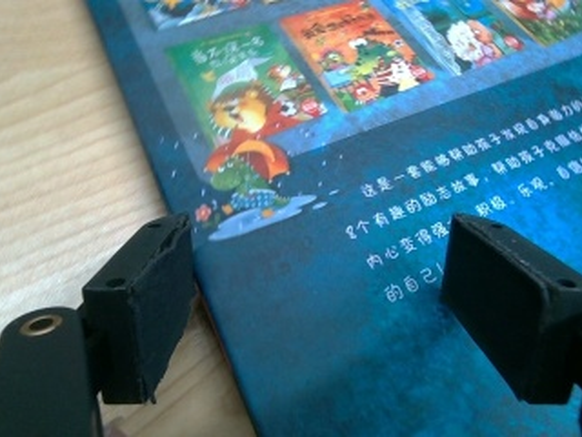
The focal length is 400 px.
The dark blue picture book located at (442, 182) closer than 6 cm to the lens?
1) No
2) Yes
1
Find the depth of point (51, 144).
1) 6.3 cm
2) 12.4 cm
2
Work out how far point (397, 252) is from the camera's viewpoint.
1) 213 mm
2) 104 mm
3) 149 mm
2
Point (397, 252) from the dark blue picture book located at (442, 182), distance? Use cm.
3.2 cm
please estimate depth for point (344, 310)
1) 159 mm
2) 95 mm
2
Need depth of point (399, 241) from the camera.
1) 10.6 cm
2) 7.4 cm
1
